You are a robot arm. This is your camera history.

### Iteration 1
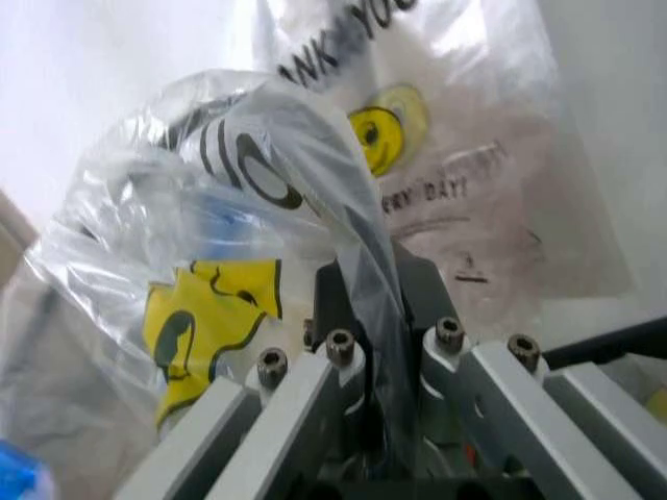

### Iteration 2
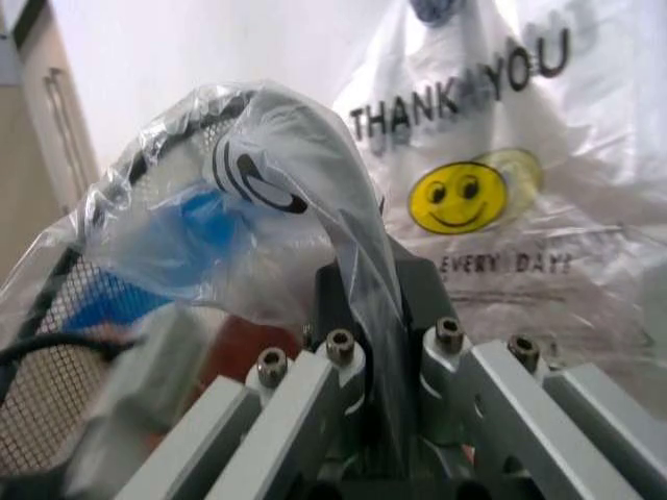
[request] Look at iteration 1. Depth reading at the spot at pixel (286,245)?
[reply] 14.0 cm
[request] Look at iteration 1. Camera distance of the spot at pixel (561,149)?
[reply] 23.6 cm
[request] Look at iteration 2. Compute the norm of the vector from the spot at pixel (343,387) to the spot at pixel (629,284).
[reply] 29.0 cm
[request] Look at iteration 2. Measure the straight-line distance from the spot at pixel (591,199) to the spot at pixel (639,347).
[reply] 9.3 cm
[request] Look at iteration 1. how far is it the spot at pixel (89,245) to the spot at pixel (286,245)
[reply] 11.0 cm
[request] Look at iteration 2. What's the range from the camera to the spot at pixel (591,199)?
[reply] 27.7 cm
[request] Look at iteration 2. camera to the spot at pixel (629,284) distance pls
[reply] 26.2 cm
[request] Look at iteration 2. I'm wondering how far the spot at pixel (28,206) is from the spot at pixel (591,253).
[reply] 232.0 cm
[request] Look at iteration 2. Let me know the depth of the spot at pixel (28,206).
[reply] 173.8 cm
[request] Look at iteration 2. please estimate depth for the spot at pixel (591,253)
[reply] 28.1 cm
